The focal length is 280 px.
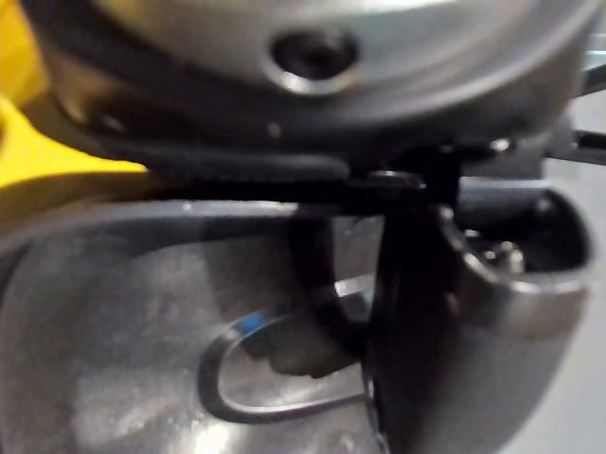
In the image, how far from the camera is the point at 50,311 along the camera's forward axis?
0.218ft

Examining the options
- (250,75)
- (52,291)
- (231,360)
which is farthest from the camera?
(231,360)

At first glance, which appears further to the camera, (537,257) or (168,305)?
(168,305)

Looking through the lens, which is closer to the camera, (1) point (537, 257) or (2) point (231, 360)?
(1) point (537, 257)

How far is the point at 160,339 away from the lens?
8.2 cm

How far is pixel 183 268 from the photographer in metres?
0.077

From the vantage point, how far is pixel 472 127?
0.053 metres

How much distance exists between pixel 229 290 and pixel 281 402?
47 millimetres

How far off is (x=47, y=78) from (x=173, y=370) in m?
0.078

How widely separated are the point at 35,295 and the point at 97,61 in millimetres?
53

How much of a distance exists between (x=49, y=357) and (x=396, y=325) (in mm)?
84

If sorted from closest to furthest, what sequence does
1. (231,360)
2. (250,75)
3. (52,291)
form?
(250,75) < (52,291) < (231,360)

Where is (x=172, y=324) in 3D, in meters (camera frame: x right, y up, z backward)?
(-0.041, -0.024, -0.082)

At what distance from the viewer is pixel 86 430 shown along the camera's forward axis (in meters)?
0.076

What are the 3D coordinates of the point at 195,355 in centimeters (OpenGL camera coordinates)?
(-3.7, -3.5, -8.7)

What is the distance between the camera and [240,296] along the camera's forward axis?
3.36 inches

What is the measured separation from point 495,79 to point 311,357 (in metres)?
0.092

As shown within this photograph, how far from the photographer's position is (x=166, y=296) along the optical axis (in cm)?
7.8

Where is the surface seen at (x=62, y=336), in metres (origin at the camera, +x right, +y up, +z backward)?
(-0.063, -0.023, -0.070)

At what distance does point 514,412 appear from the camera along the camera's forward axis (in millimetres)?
57

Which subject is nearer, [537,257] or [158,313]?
[537,257]

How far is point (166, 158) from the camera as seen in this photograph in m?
0.055

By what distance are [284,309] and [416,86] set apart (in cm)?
7.2
